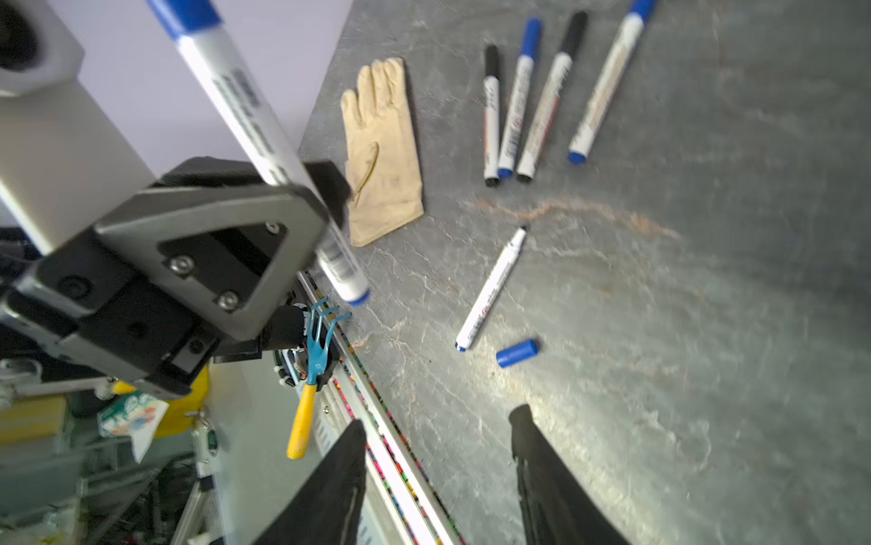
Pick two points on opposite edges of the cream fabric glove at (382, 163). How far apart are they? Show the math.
Physical span ≈ 23.8 cm
Endpoints: (376, 60), (387, 232)
Span in pixels = √((387 - 376)² + (232 - 60)²) = 172 px
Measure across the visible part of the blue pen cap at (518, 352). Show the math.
Physical span ≈ 3.6 cm
Endpoints: (497, 361), (537, 345)
Span in pixels = √((537 - 497)² + (361 - 345)²) = 43 px
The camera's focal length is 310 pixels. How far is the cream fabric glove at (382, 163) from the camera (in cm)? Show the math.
Distance from the camera = focal length × physical span / span in pixels = 310 × 23.8 / 172 = 42.9 cm
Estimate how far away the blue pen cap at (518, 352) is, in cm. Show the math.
Distance from the camera = focal length × physical span / span in pixels = 310 × 3.6 / 43 = 26.0 cm
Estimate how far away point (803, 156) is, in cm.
17.3
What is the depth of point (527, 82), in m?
0.28
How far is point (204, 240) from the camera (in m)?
0.12
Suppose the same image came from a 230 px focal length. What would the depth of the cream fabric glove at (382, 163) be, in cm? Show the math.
Distance from the camera = focal length × physical span / span in pixels = 230 × 23.8 / 172 = 31.8 cm
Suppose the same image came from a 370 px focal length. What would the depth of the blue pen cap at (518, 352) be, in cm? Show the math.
Distance from the camera = focal length × physical span / span in pixels = 370 × 3.6 / 43 = 31.0 cm
